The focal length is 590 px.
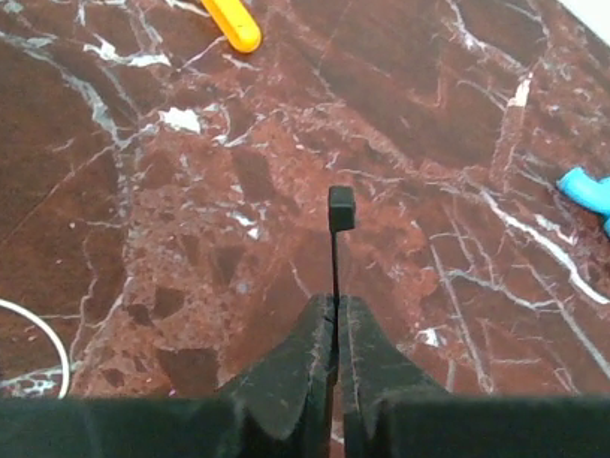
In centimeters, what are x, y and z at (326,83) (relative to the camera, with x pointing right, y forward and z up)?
(1.4, 35.9, 8.9)

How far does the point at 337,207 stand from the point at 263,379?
0.049 meters

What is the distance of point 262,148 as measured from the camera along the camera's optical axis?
31.7 centimetres

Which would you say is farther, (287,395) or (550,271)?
(550,271)

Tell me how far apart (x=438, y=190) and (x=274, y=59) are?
12.7cm

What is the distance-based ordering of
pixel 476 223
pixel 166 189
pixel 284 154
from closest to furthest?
pixel 166 189 < pixel 284 154 < pixel 476 223

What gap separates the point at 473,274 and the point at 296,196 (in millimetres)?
114

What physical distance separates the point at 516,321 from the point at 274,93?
0.632ft

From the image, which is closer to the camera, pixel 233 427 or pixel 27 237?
pixel 233 427

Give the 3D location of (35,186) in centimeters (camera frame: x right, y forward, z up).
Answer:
(-11.6, 26.0, 1.8)

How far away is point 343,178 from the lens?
0.330 meters

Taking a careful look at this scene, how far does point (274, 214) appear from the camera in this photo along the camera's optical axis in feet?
0.990

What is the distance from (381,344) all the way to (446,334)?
21.9 centimetres

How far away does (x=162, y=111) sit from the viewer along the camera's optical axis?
30.3 cm

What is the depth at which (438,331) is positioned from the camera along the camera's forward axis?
0.310 metres

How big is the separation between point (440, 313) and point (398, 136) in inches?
4.51

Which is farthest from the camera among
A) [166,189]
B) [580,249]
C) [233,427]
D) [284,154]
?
[580,249]

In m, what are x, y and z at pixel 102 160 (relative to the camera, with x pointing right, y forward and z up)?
(-0.093, 0.277, 0.031)

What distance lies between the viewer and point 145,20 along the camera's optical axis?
12.77 inches

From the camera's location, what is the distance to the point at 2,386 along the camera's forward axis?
8.73 inches

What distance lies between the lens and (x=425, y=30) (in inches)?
16.65

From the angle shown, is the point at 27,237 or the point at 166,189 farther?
the point at 166,189

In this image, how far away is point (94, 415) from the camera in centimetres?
3.4
